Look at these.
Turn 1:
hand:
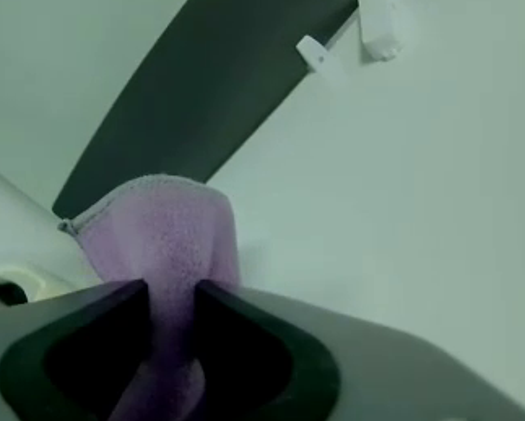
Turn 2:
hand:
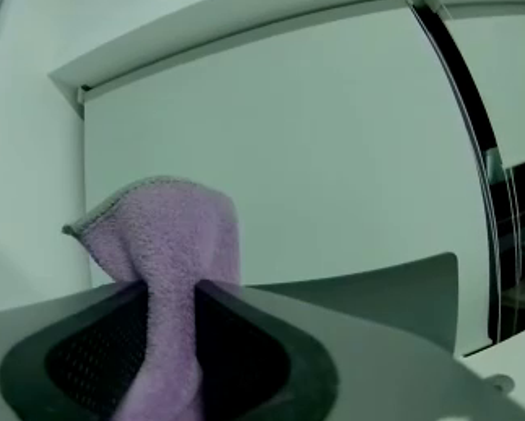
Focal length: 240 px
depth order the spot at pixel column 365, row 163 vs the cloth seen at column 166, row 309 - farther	the spot at pixel column 365, row 163
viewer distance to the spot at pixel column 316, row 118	695 mm
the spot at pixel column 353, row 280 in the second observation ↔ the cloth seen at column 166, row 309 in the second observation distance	452 mm
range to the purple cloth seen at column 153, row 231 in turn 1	102 mm
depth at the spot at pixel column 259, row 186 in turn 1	363 mm
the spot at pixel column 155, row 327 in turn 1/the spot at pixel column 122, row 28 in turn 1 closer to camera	the spot at pixel column 155, row 327 in turn 1
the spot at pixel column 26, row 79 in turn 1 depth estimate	402 mm
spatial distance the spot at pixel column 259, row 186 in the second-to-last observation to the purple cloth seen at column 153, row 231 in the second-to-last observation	268 mm
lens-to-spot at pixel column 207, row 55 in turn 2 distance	717 mm
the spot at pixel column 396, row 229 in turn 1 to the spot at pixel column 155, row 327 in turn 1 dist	177 mm
